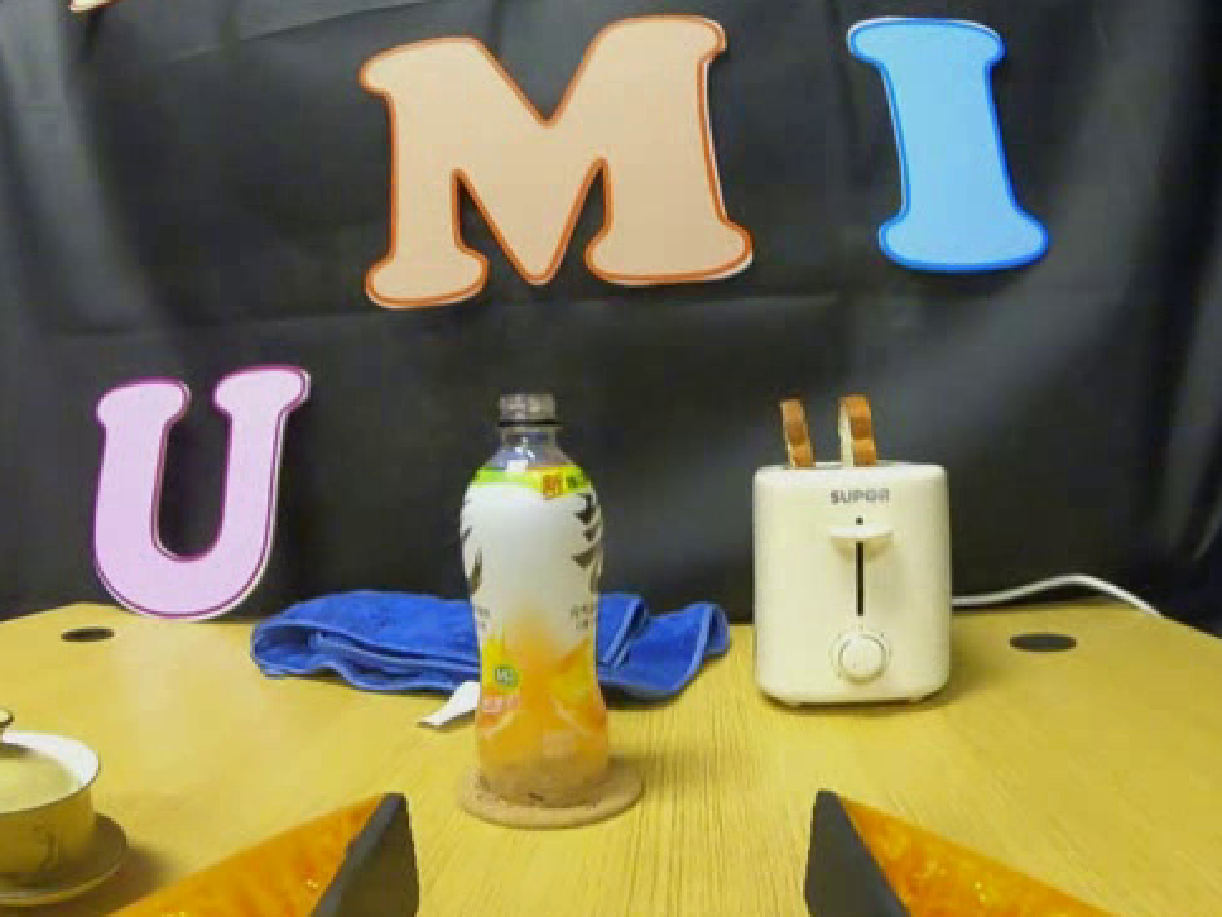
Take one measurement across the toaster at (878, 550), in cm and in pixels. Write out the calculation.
Real size: about 12.1 cm
Edge pixels: (753, 550), (950, 550)
Apparent size = 950 - 753 = 197 px
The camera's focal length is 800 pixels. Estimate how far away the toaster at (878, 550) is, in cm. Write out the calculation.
Distance from the camera = focal length * real size / apparent size = 800 * 12.1 / 197 = 49.1 cm
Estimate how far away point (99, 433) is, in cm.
83.0
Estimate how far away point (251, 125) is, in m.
0.77
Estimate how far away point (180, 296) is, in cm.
80.1
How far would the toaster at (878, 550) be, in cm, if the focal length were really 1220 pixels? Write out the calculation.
Distance from the camera = focal length * real size / apparent size = 1220 * 12.1 / 197 = 74.9 cm
